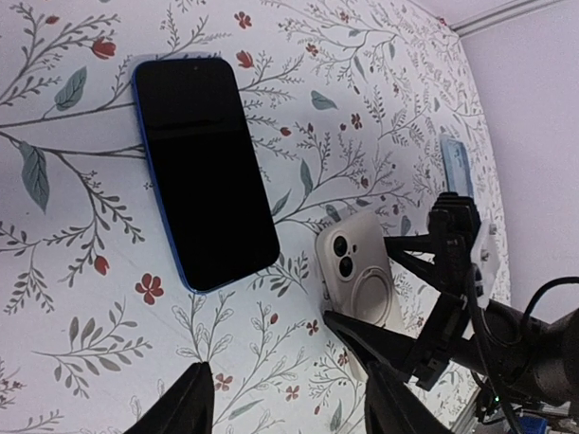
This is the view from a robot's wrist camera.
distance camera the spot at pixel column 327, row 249 24.9 centimeters from the camera.
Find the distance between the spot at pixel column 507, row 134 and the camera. About 60.4 centimeters from the camera.
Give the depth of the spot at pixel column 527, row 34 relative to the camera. Maybe 50.2 centimeters.
